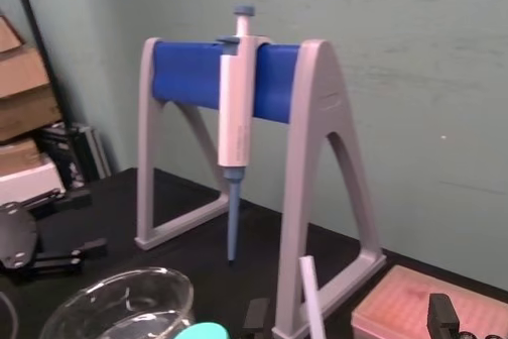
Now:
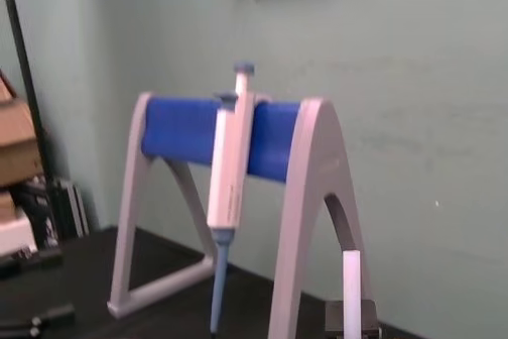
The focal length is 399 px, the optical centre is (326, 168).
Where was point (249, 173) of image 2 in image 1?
[255, 114]
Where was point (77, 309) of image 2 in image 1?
[109, 242]
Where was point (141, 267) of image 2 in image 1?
[162, 205]
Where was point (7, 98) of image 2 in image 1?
[16, 45]
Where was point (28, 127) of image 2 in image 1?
[41, 74]
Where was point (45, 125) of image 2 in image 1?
[57, 72]
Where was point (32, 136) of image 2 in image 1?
[46, 83]
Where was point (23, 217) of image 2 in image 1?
[48, 161]
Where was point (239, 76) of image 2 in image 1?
[240, 19]
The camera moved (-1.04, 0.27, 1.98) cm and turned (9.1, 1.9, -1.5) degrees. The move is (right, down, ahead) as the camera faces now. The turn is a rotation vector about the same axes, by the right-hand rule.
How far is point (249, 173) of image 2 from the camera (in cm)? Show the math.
Match in image 1: (255, 114)
Lens distortion: small
With the camera's turn undone = (255, 114) rotated by (-9.1, -1.9, 1.5) degrees = (243, 176)
Disparity in x = 243 - 249 = -6 px, too small to triangulate
Estimated depth ≈ 36.3 cm
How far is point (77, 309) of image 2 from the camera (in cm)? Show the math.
Match in image 1: (109, 242)
Lens distortion: small
With the camera's turn undone = (109, 242) rotated by (-9.1, -1.9, 1.5) degrees = (79, 306)
Disparity in y = 306 - 309 = -3 px, too small to triangulate
Estimated depth ≈ 51.8 cm
